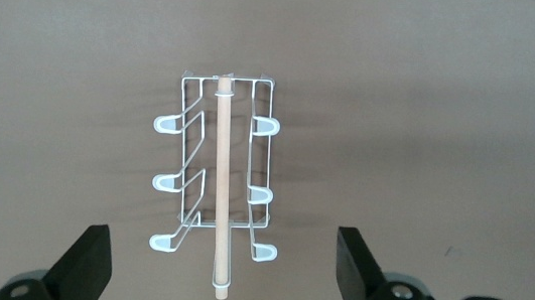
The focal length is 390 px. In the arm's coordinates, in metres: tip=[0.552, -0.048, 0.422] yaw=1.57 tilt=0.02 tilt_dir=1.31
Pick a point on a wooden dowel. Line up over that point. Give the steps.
Wooden dowel: at (223, 124)
Going straight down, the gripper lands at: (235, 118)
Error right in the image ≈ -0.010 m
Error up in the image ≈ 0.018 m
Image right, in the arm's axes = (cos(yaw), sin(yaw)) = (cos(1.57), sin(1.57)) = (0.001, 1.000)
Image up, in the arm's axes = (-sin(yaw), cos(yaw)) = (-1.000, 0.001)
Move = error right × image right + error up × image up = -0.010 × (0.001, 1.000) + 0.018 × (-1.000, 0.001) = (-0.018, -0.010) m
Target = tip + move = (0.552, -0.048) + (-0.018, -0.010) = (0.534, -0.058) m
Length of the move = √((-0.018)² + (-0.010)²) = 0.021 m
Already lined up (within 0.02 m)? 0.021 ≥ 0.02, so no
